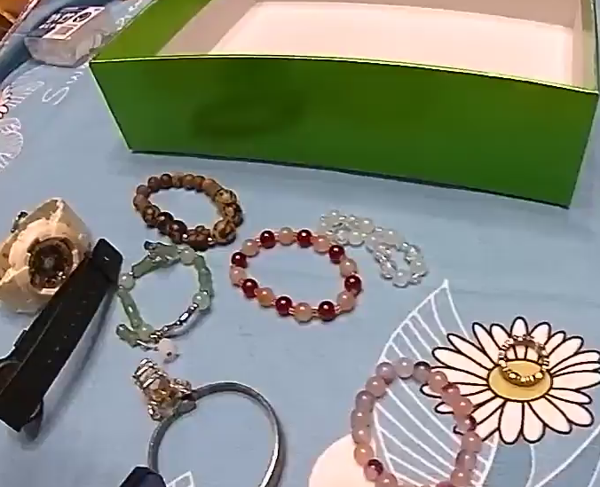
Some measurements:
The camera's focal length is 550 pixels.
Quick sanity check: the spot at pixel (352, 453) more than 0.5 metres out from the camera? No
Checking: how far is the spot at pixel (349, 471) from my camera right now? Looks like 19.7 centimetres.
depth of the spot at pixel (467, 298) Looks like 23.5 centimetres.
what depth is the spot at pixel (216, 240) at The camera is 28.0 centimetres from the spot at pixel (216, 240).
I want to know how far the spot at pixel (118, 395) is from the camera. Depth: 23.8 centimetres.
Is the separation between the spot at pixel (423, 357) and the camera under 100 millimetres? No
